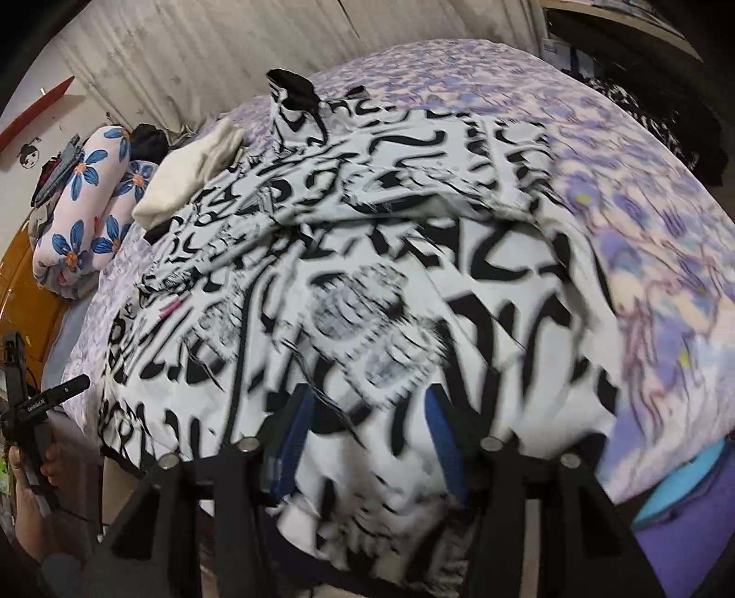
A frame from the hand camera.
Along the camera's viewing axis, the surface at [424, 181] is 0.268 metres out.
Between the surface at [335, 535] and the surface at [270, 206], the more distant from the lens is the surface at [270, 206].
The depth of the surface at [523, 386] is 0.129 metres.
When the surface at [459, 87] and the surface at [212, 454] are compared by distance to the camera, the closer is the surface at [212, 454].
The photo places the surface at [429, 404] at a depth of 0.109 metres.
